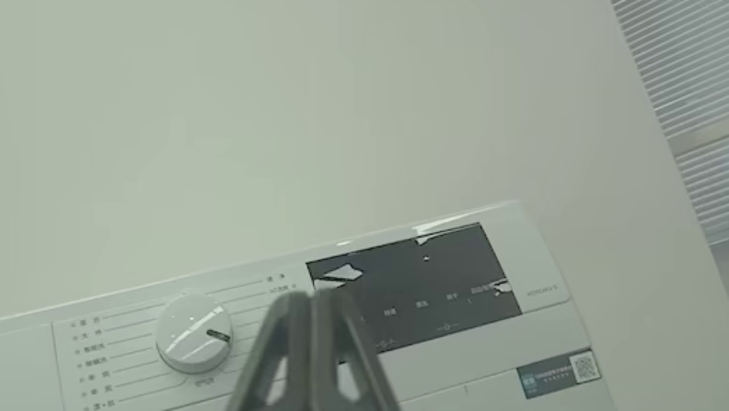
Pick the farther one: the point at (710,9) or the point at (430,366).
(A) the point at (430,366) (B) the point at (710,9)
B

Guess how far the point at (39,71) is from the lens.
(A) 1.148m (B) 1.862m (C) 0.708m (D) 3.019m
A

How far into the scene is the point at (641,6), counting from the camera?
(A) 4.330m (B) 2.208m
B

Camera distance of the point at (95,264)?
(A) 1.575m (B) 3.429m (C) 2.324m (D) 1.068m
D

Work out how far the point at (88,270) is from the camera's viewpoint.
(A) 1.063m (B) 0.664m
A

